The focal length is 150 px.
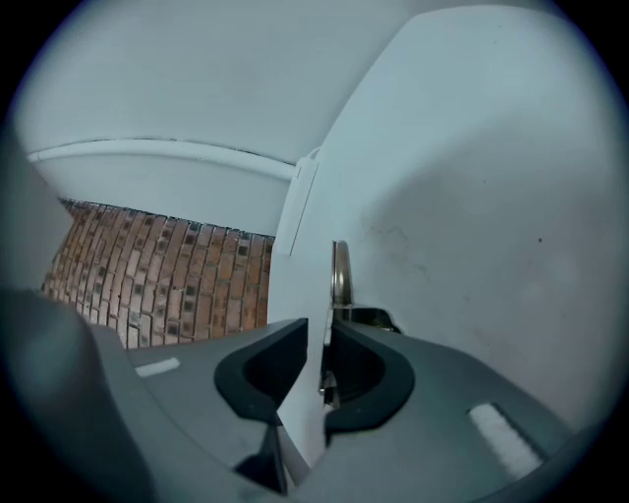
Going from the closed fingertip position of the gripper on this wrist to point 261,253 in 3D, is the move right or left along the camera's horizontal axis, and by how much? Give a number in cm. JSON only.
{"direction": "left", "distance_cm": 25.0}

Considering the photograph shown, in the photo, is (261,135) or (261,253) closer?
(261,135)

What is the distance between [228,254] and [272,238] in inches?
8.53

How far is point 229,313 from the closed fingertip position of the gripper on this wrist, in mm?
561

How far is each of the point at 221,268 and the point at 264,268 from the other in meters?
0.183

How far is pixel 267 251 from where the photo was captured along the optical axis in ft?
2.173

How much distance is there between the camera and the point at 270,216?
0.539 m

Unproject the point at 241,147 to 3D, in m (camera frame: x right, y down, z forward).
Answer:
(-0.179, -0.231, 0.282)

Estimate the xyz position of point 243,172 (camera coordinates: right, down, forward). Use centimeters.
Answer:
(-20.0, -20.0, 34.4)

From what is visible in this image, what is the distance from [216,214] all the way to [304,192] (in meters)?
0.449

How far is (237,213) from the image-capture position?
1.694 ft

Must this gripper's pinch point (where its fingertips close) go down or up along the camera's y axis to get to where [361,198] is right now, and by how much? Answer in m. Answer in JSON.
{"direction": "up", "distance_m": 0.101}

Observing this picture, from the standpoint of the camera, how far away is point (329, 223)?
19.0cm

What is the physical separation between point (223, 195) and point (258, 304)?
0.432m

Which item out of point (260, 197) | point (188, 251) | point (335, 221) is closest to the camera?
point (335, 221)

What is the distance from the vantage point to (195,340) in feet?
1.326

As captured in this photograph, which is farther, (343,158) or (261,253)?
(261,253)

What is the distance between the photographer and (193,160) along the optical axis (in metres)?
0.284

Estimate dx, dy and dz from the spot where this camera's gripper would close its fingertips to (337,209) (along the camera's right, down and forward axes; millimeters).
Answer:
(30, -99, 70)

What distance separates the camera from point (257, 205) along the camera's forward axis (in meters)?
0.479

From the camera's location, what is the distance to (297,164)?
0.300 m

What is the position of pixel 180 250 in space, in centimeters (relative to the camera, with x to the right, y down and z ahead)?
(-57.4, 1.0, 48.5)

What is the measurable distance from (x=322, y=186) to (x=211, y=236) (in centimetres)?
58.6

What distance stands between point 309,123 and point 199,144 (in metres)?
0.255

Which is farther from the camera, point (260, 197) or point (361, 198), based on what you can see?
point (260, 197)

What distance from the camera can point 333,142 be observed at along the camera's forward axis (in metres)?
0.215

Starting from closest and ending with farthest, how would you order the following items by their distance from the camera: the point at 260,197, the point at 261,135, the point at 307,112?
the point at 307,112 → the point at 261,135 → the point at 260,197
